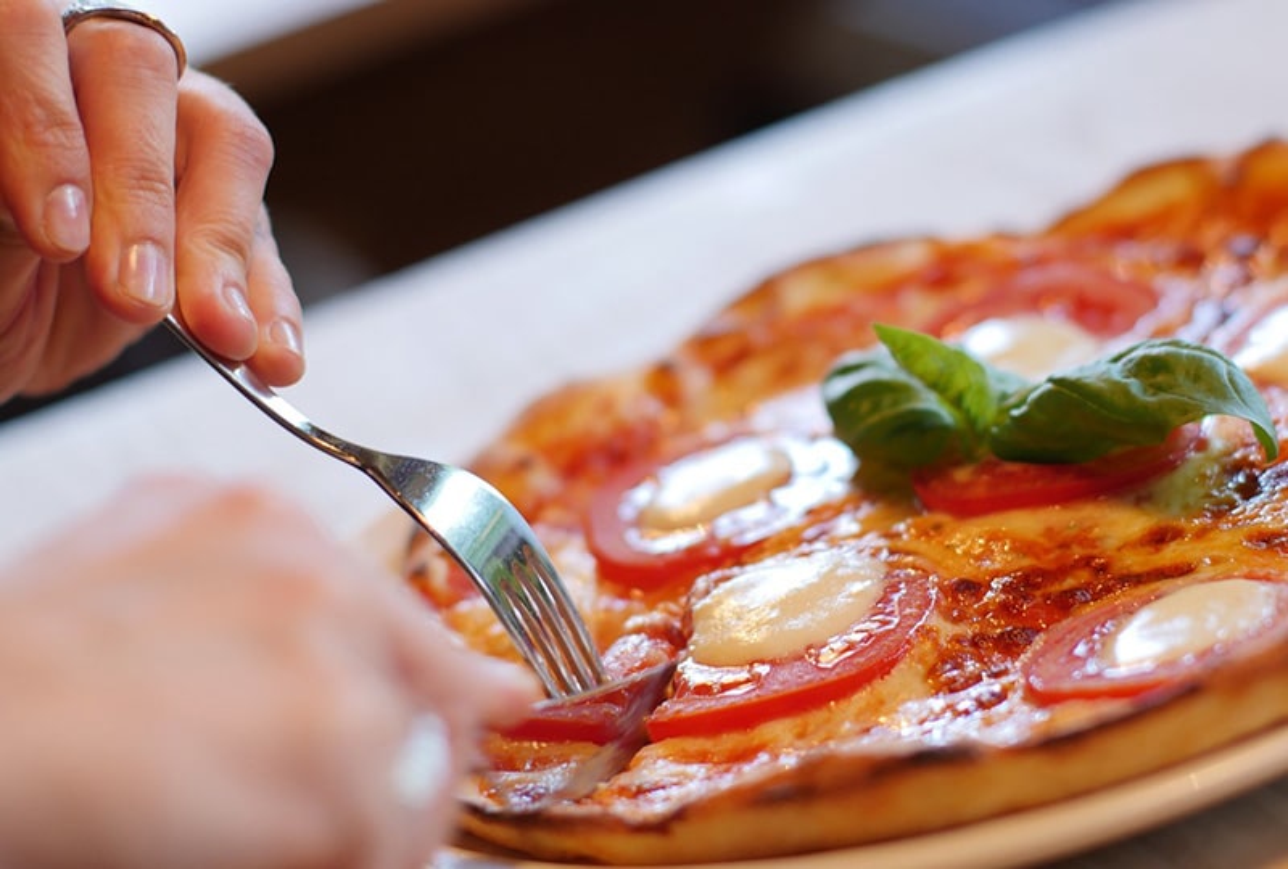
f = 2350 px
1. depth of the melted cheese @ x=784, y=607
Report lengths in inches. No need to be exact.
Approximately 17 in
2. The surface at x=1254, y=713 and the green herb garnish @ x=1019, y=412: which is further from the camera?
The green herb garnish @ x=1019, y=412
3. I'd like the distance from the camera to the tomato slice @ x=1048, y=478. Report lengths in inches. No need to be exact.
Approximately 18 in
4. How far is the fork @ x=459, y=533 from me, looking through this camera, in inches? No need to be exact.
Approximately 17 in
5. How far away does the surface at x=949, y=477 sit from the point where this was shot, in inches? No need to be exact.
Approximately 18 in
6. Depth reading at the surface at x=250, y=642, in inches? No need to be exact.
Approximately 12 in
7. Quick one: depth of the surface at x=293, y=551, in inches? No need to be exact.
Approximately 13 in
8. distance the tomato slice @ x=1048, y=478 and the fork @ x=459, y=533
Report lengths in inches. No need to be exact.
Approximately 4 in
